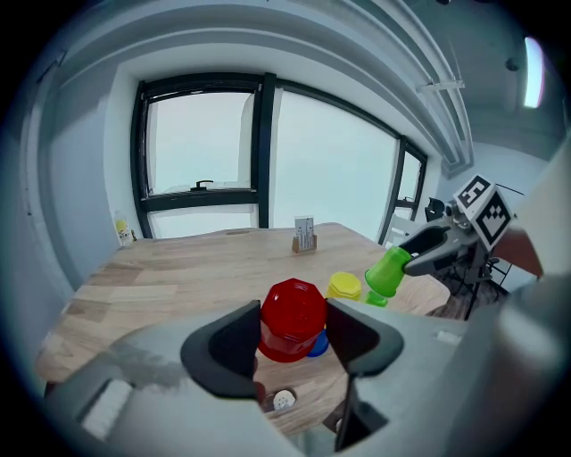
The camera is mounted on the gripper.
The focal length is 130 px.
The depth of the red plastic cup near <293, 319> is 8.2 centimetres.
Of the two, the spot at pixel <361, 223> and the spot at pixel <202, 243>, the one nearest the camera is the spot at pixel <202, 243>.
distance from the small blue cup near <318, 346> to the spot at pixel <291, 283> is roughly 21.9 centimetres
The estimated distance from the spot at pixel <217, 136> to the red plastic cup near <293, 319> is 109.7 centimetres.
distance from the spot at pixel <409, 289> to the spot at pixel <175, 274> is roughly 77.1 centimetres
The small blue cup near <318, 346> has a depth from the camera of 21.1 centimetres.
